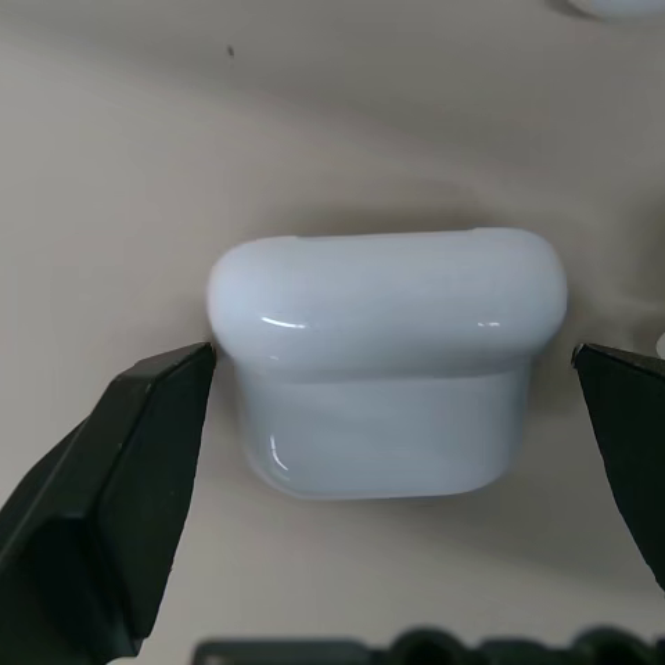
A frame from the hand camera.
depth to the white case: 8 centimetres
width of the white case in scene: 5 centimetres
